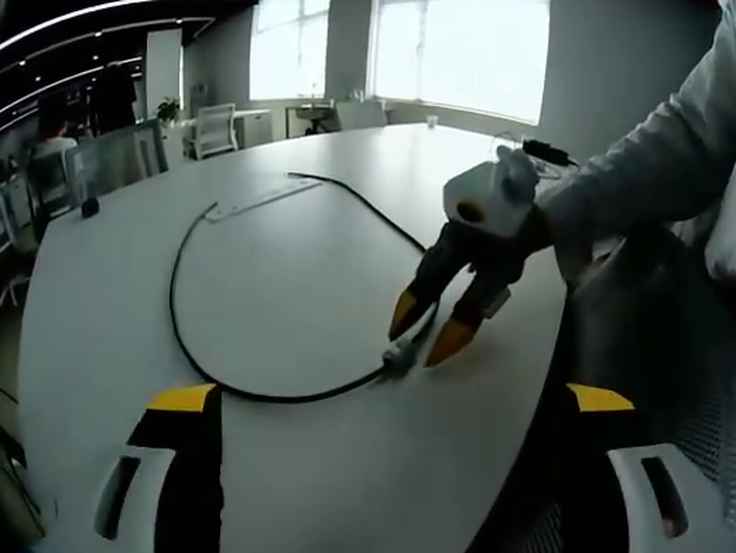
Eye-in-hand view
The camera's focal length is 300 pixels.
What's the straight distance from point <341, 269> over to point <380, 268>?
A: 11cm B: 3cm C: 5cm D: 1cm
C
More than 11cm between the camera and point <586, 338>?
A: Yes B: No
A
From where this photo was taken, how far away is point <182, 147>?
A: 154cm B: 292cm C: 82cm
B
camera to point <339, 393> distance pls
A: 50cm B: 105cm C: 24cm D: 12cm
C
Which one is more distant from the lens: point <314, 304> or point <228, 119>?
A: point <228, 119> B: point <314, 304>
A
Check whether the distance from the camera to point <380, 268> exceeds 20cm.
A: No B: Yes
B
